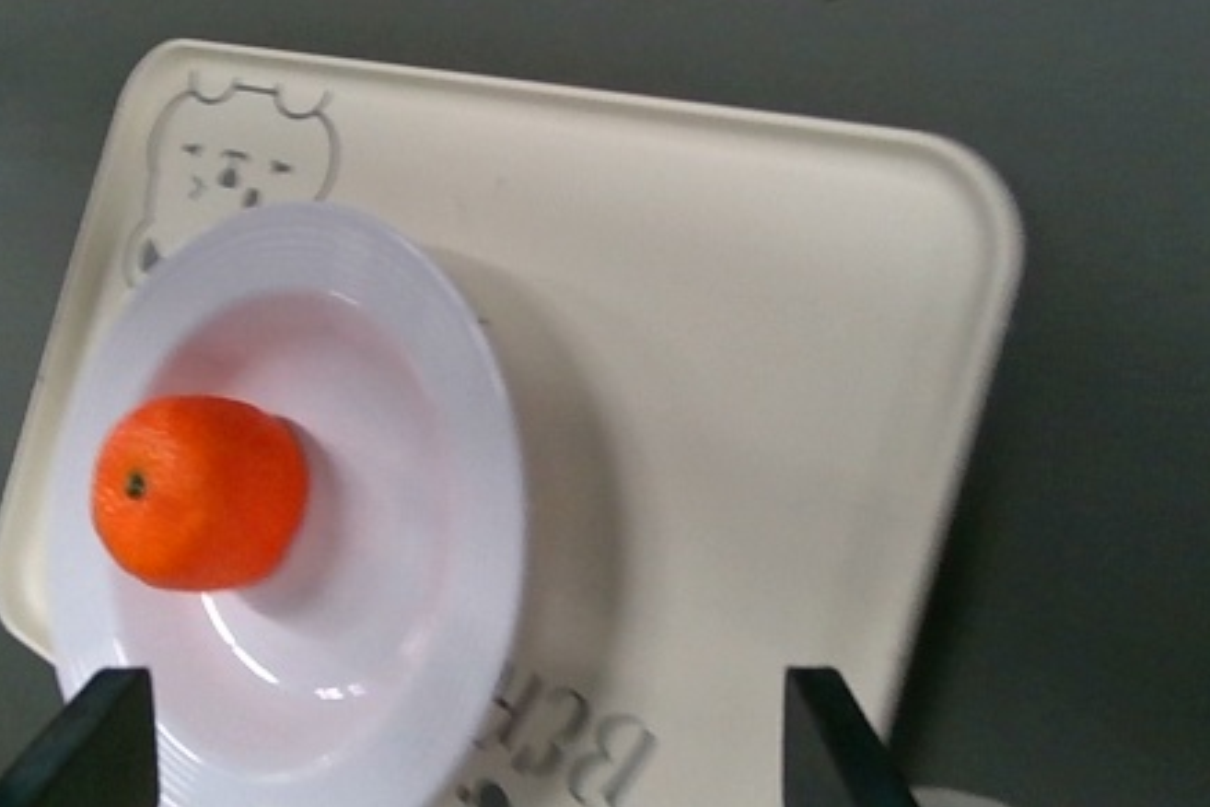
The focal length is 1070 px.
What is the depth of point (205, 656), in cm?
40.8
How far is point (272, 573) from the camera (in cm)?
39.3
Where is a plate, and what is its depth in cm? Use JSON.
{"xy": [324, 695], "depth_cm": 37.7}
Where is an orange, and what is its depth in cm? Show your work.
Location: (200, 476)
Endpoints: (92, 493), (308, 493)
Size in pixels = 308 − 92 = 216 px
True size ≈ 7.3 cm
Depth = focal length × true size / size in pixels = 1070 × 7.3 / 216 = 36.2 cm
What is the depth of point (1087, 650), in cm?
25.7
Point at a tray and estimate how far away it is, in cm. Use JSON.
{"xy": [741, 310], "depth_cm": 31.6}
